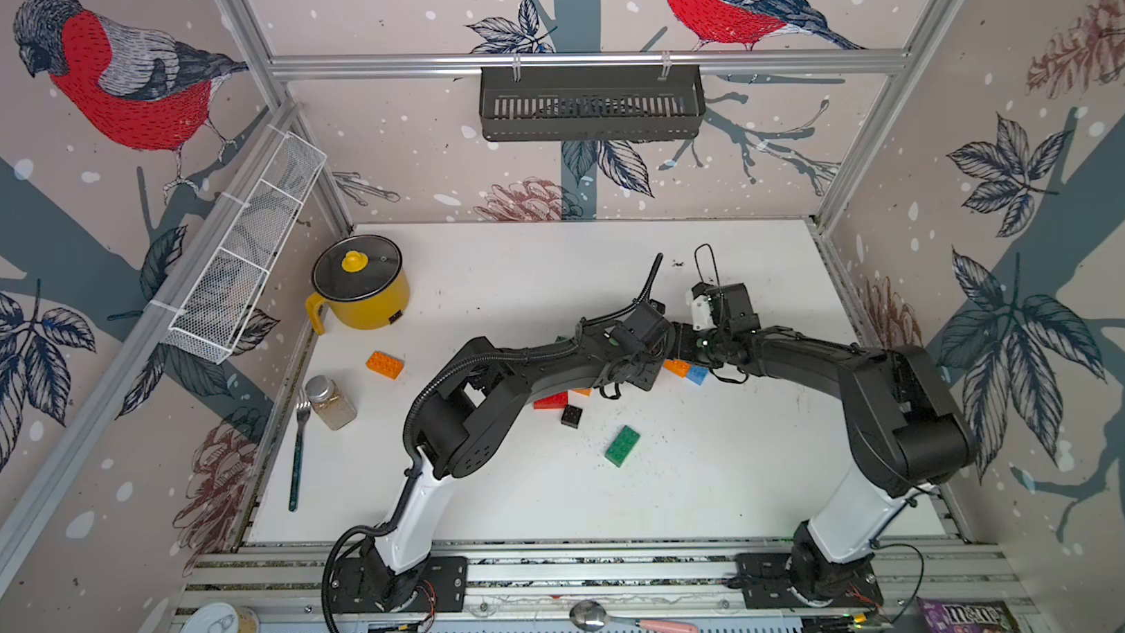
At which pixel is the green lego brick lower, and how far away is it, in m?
(619, 449), 0.867 m
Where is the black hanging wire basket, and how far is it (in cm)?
(556, 102), 107.8 cm
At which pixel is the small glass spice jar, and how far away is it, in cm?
(326, 396), 83.5 cm
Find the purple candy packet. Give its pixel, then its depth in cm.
(949, 623), 69.7 cm
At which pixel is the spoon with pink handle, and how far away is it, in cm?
(588, 616), 73.4 cm
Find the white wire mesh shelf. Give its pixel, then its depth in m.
(251, 233), 0.902 m
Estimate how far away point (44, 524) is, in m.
0.49
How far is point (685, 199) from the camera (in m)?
1.22
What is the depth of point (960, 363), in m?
0.83
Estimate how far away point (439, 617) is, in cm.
72.4
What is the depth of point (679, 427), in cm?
90.4
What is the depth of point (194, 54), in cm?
79.1
